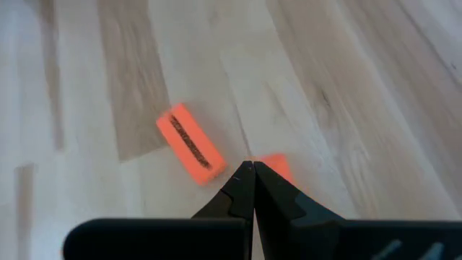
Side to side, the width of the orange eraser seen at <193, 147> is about 2.1 cm.
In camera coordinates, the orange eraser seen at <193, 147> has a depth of 14.2 cm.
